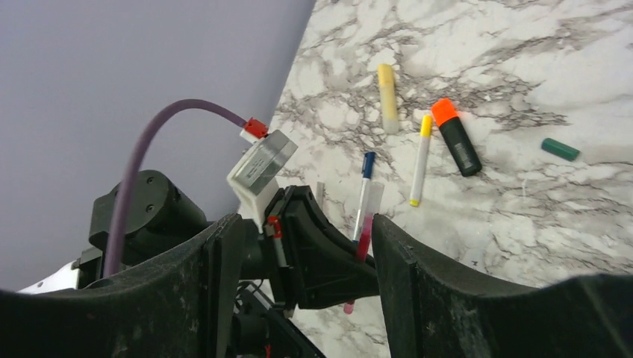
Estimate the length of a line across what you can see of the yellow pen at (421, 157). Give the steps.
True size ~ 12.4 cm
Edges: (414, 206), (428, 114)
Size in pixels = sqrt((428 - 414)**2 + (206 - 114)**2) = 93 px
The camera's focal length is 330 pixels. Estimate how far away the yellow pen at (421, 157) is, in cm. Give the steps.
Depth = focal length * true size / size in pixels = 330 * 12.4 / 93 = 44.0 cm
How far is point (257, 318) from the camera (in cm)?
54.6
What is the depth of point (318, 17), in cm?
70.3
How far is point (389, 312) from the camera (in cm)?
11.2
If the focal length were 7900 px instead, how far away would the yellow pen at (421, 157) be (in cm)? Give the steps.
Depth = focal length * true size / size in pixels = 7900 * 12.4 / 93 = 1053.3 cm
